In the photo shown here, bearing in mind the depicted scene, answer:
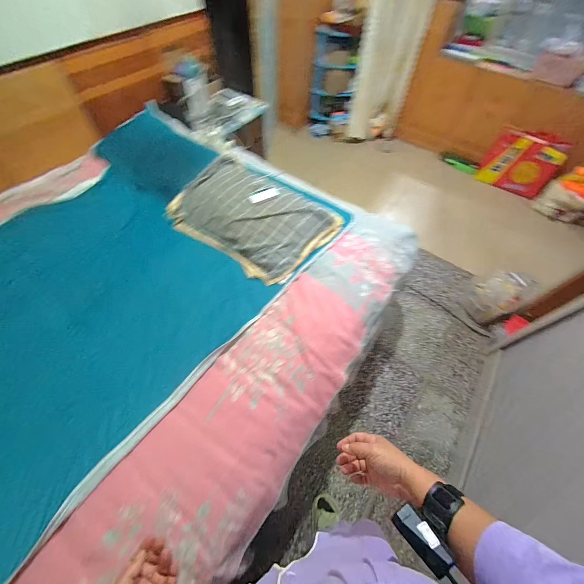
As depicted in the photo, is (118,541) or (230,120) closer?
(118,541)

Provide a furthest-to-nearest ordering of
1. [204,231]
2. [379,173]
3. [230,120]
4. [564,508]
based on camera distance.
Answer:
[379,173]
[230,120]
[204,231]
[564,508]

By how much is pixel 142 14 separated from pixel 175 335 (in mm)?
1666

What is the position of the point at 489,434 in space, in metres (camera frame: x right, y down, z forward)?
(0.739, 0.534, 1.016)

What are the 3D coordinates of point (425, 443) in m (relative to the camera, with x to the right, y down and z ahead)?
(0.584, 0.663, 1.187)

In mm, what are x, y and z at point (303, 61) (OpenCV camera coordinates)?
(95, -1939, 2282)

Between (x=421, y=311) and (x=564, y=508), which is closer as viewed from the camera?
(x=564, y=508)

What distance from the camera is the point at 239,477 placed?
679 mm

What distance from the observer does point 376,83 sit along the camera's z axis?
2.129 m

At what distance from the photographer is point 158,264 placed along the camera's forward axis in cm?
103.0

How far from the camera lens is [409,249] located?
1.076 m

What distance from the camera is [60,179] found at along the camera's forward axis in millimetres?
1256

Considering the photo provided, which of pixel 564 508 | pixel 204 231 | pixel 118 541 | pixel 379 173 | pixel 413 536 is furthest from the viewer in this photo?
pixel 379 173

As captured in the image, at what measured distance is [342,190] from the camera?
2.682 m

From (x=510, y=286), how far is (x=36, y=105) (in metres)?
2.728

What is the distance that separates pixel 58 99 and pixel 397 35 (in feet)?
7.168

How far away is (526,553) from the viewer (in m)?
0.288

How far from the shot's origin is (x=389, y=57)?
1980 mm

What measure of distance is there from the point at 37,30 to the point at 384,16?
1983mm

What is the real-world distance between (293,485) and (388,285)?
0.869 metres

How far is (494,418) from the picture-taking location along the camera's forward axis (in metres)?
1.055

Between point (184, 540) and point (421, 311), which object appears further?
point (421, 311)

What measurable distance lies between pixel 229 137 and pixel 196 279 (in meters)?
0.907
